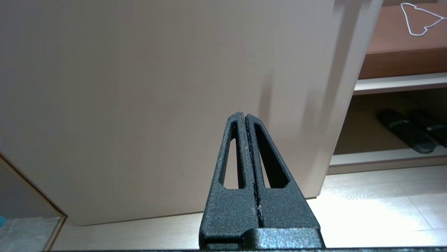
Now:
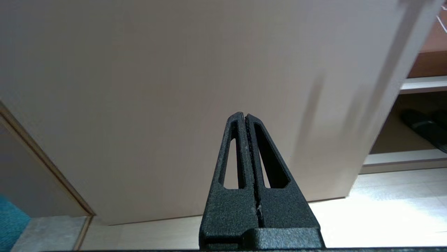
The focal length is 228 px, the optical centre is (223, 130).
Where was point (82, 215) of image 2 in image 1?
[56, 216]
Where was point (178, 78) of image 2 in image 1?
[125, 82]
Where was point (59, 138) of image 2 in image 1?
[17, 141]
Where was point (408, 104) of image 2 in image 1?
[386, 104]
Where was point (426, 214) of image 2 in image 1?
[395, 213]
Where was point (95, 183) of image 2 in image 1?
[60, 185]
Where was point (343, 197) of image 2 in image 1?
[314, 197]
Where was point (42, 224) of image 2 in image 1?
[16, 226]
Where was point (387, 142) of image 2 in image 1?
[360, 142]
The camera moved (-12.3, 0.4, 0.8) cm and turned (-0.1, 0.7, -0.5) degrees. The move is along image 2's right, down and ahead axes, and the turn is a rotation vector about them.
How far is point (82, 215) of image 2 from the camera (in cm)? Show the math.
Same point in image 1: (56, 216)
Lens distortion: small
Without the rotation = (56, 216) rotated by (0.1, -0.7, 0.5) degrees = (51, 215)
Disparity in x = 51 - 82 = -31 px
Pixels from centre = 51 - 223 = -172 px
Depth = (focal length * move right - pixels from centre * move ahead) / disparity = (228 * (-12.3) - (-172) * 0.8) / (-31) = (-2804.4 - (-137.6)) / (-31) = -2666.8 / (-31) = 86.0 cm
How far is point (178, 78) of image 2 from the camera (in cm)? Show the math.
Same point in image 1: (125, 82)
Lens distortion: small
Without the rotation = (125, 82) rotated by (0.1, -0.7, 0.5) degrees = (122, 80)
Disparity in x = 122 - 178 = -56 px
Pixels from centre = 122 - 223 = -101 px
Depth = (focal length * move right - pixels from centre * move ahead) / disparity = (228 * (-12.3) - (-101) * 0.8) / (-56) = (-2804.4 - (-80.8)) / (-56) = -2723.6 / (-56) = 48.6 cm
